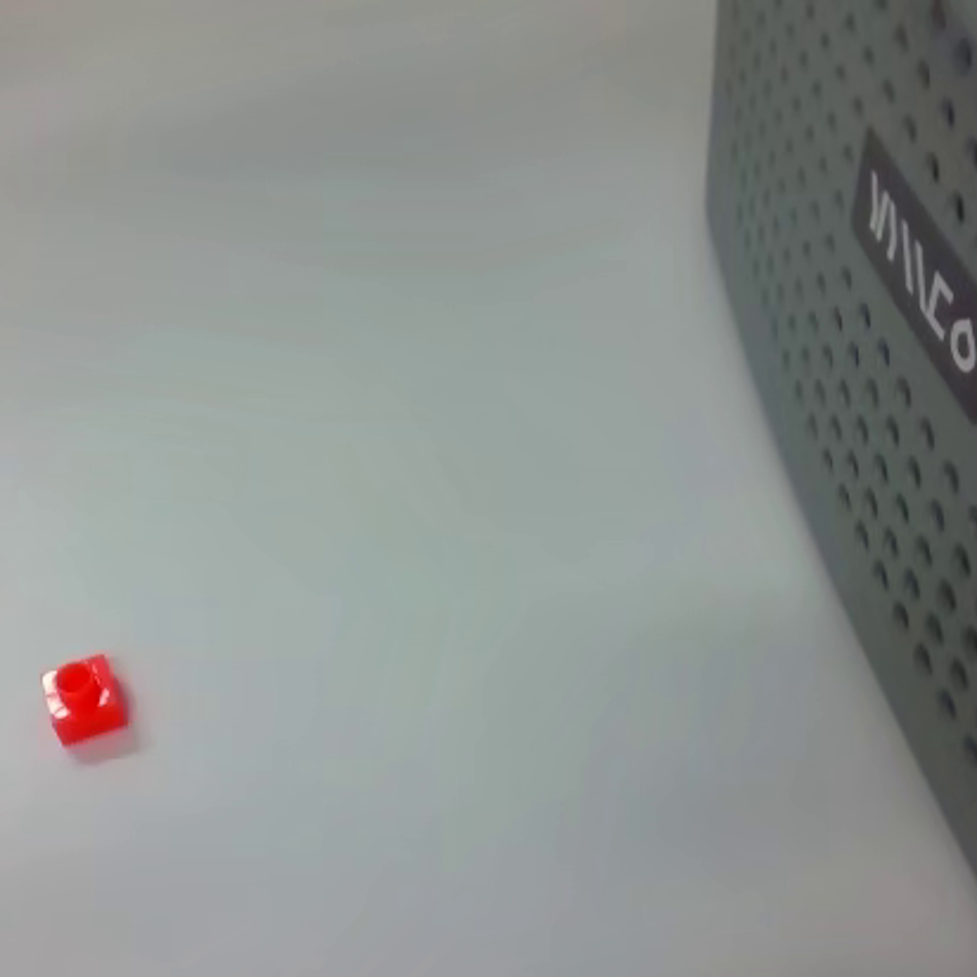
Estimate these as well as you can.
> Which way sideways should the small red plastic block at column 81, row 693 move so that it sits halfway across the photo horizontally?
right
> width of the small red plastic block at column 81, row 693 more than 2.6 cm? (Y/N)
N
